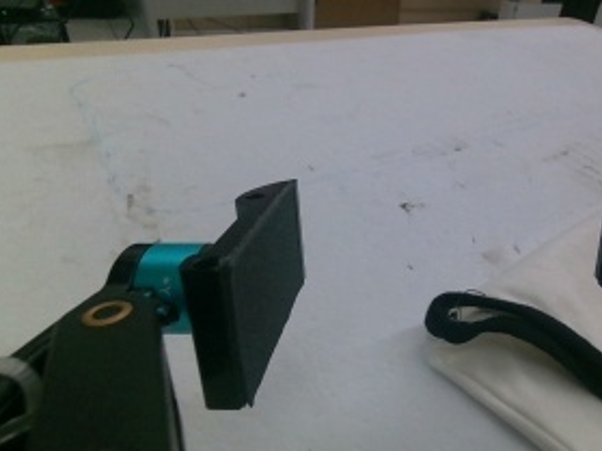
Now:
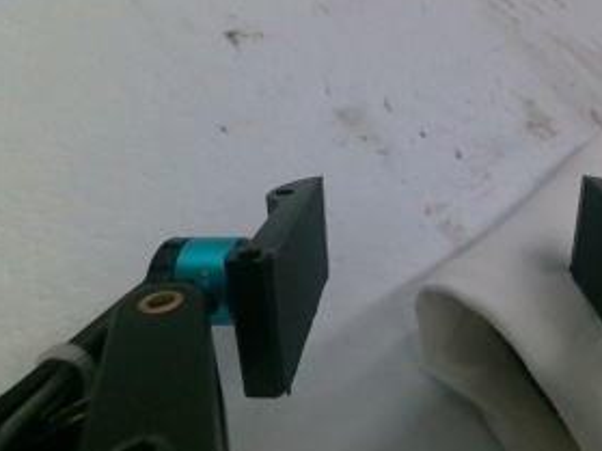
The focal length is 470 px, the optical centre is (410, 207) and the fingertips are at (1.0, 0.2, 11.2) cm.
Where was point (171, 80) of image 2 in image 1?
[373, 237]
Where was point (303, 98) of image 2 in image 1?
[458, 245]
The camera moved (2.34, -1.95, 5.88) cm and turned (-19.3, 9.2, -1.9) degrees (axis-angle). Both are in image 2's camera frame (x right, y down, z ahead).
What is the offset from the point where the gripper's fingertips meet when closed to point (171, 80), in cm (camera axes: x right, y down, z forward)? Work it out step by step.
Match in image 1: (373, 237)
Lens distortion: small
Without the rotation = (373, 237) rotated by (19.3, -9.2, 1.9) degrees = (294, 71)
Parallax in x = 294 - 171 = 123 px
Pixels from centre = 294 - 410 = -116 px
Depth = (focal length * move right - pixels from centre * move ahead) / parallax = (470 * 2.34 - (-116) * 5.88) / 123 = (1099.8 - (-682.08)) / 123 = 1781.88 / 123 = 14.5 cm
Right of the camera = (x - centre x) * depth / focal length = (171 - 410) * 14.5 / 470 = -7.4 cm
Down from the camera = (y - centre y) * depth / focal length = (80 - 207) * 14.5 / 470 = -3.9 cm
From the fingertips = (right, down, depth) - fingertips = (-7.4, -3.9, 14.5) - (1.0, 0.2, 11.2) = (-8.4, -4.1, 3.3) cm
Between the fingers? no
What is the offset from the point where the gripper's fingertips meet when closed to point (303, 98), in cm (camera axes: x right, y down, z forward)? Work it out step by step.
Match in image 1: (458, 245)
Lens distortion: small
Without the rotation = (458, 245) rotated by (19.3, -9.2, 1.9) degrees = (383, 84)
Parallax in x = 383 - 303 = 80 px
Pixels from centre = 383 - 410 = -27 px
Depth = (focal length * move right - pixels from centre * move ahead) / parallax = (470 * 2.34 - (-27) * 5.88) / 80 = (1099.8 - (-158.76)) / 80 = 1258.56 / 80 = 15.7 cm
Right of the camera = (x - centre x) * depth / focal length = (303 - 410) * 15.7 / 470 = -3.6 cm
Down from the camera = (y - centre y) * depth / focal length = (98 - 207) * 15.7 / 470 = -3.6 cm
From the fingertips = (right, down, depth) - fingertips = (-3.6, -3.6, 15.7) - (1.0, 0.2, 11.2) = (-4.6, -3.8, 4.5) cm
Between the fingers? no
